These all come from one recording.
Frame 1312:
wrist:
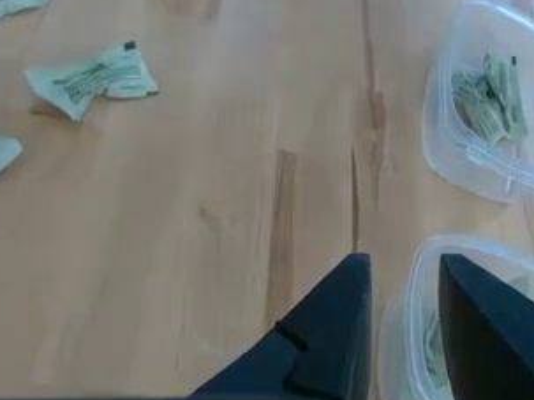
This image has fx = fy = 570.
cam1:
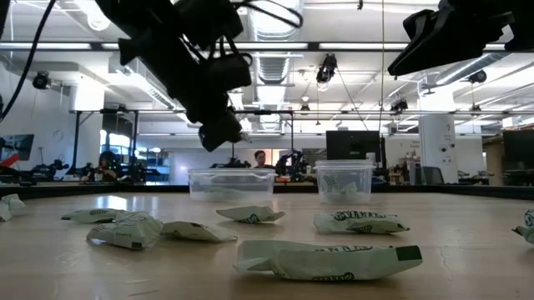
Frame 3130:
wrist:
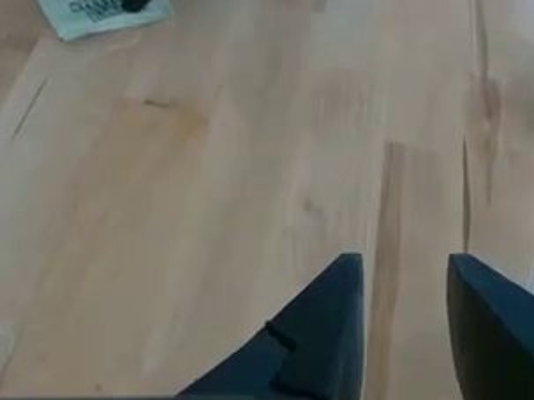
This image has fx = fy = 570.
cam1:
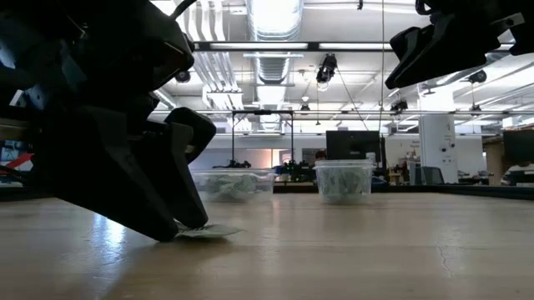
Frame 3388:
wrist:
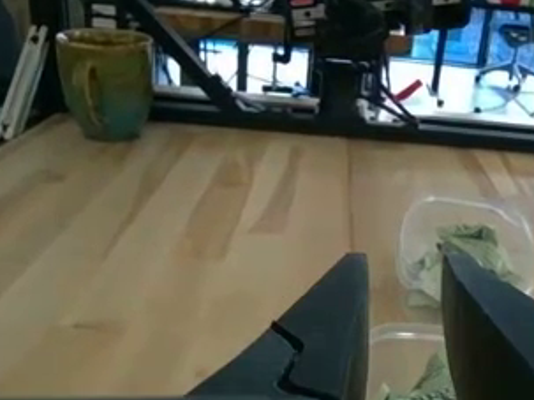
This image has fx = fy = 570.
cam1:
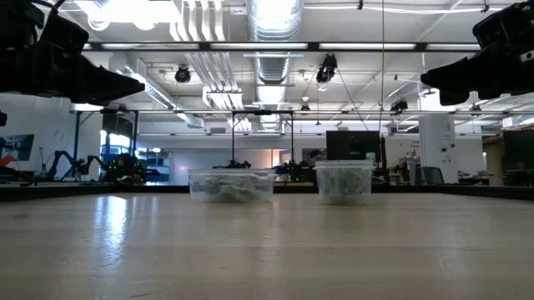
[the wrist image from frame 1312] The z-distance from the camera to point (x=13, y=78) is 293 mm.
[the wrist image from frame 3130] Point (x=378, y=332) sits 242 mm from the camera.
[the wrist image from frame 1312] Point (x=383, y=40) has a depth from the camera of 387 mm.
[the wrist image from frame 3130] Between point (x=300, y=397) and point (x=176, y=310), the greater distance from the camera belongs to point (x=176, y=310).
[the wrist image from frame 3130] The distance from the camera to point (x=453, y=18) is 345 mm.
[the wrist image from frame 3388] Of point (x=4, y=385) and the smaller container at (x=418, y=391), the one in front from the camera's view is the smaller container at (x=418, y=391).
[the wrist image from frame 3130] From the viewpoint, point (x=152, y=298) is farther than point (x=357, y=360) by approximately 149 mm.
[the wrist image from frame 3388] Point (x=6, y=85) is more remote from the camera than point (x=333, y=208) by 255 mm.
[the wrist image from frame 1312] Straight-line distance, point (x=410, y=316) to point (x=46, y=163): 174 mm.
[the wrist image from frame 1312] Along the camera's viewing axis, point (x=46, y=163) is 276 mm out.
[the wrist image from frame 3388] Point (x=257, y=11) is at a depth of 1738 mm.
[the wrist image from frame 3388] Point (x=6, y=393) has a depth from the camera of 324 mm.
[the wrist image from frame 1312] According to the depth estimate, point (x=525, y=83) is 375 mm from the camera.
